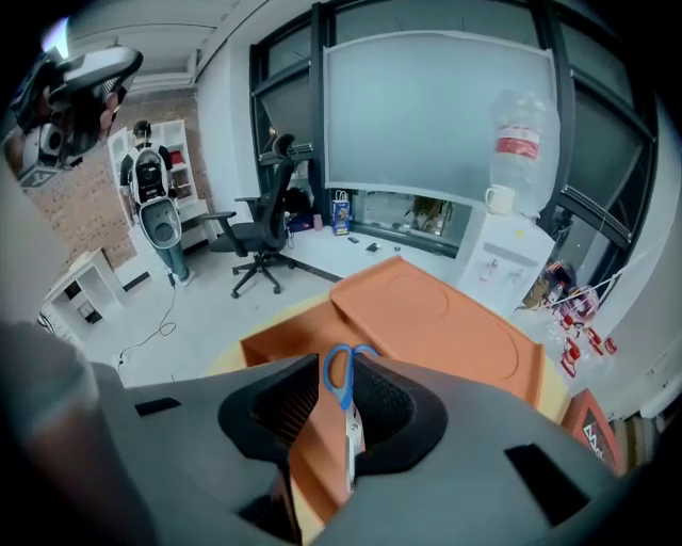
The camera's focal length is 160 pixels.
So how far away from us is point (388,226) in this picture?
135.7 centimeters
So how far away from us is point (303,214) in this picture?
151.5 centimeters
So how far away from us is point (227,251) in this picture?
105.2 centimeters
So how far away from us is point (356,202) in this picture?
140.7 centimeters
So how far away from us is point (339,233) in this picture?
133.3 centimeters
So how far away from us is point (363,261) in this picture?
107.4 centimeters
